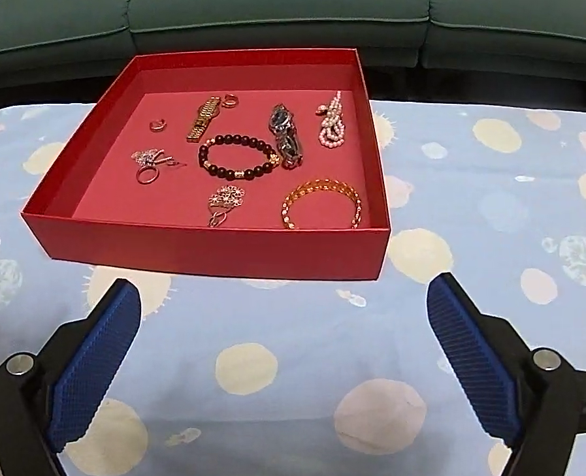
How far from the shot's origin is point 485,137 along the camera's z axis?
0.34m

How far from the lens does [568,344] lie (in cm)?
20.8

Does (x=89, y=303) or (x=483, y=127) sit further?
(x=483, y=127)

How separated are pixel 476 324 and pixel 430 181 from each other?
23.6 centimetres

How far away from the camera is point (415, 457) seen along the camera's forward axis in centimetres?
18.0

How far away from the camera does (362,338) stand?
0.746 ft

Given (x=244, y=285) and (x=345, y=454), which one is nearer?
(x=345, y=454)

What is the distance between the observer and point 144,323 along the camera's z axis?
23.6 cm

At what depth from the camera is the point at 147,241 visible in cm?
23.3

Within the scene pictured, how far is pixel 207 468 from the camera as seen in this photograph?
180mm

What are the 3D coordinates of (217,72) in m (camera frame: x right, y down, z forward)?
(-0.079, -0.170, 0.388)

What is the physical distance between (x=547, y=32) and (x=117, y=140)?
931 millimetres

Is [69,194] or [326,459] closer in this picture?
[326,459]

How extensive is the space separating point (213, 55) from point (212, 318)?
272mm

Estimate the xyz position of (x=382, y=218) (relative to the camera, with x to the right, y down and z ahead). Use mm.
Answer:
(53, -11, 235)

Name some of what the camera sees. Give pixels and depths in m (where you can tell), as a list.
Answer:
- green sofa [280,4]: 0.749 m
- bead bracelet [238,157]
- cloth [541,265]: 0.248 m
- tray [215,252]: 0.236 m

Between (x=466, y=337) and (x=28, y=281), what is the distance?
0.29m

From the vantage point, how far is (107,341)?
0.09 metres
